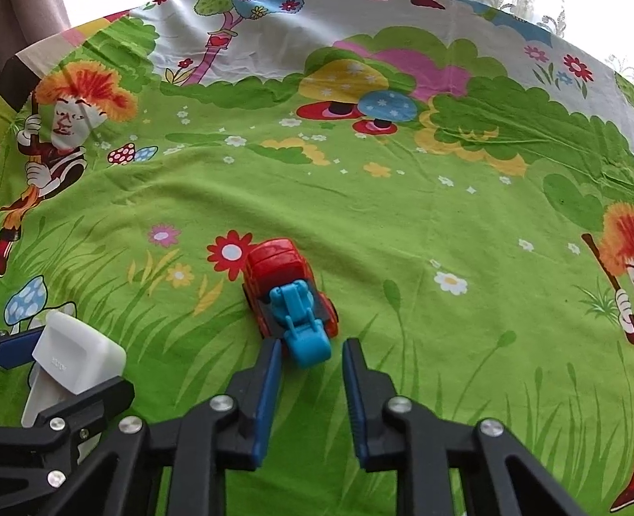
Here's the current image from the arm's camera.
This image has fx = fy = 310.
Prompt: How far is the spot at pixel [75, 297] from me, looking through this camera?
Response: approximately 15.6 centimeters

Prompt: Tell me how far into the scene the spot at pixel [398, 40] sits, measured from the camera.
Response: approximately 26.6 centimeters

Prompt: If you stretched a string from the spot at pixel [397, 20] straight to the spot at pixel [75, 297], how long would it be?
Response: approximately 40.4 centimeters

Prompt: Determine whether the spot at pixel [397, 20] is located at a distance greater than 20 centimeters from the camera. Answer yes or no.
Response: yes

